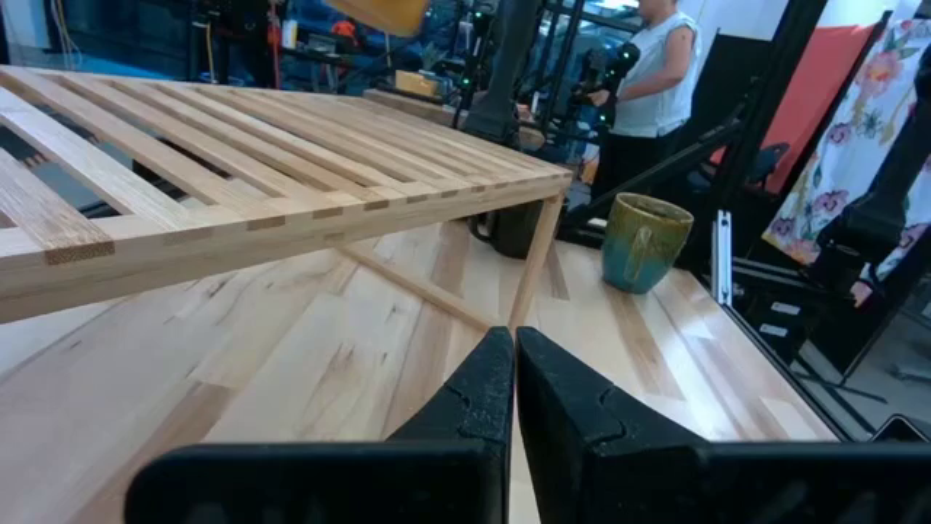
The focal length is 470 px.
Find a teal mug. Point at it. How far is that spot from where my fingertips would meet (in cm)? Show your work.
Where the fingertips would meet: pixel (513, 349), depth ≈ 11.0 cm
Teal mug: pixel (648, 223), depth ≈ 60.6 cm
Ahead = object depth − fingertip depth = 60.6 − 11.0 = 49.6 cm
Right of the fingertips ≈ 22.0 cm
Down from the fingertips ≈ -7.5 cm
Straight-line distance = √(ahead² + right² + down²) = √(49.6² + 22.0² + (-7.5)²) = 54.8 cm
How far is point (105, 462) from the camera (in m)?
0.253
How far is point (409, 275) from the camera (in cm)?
51.4
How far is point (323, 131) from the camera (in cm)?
31.0
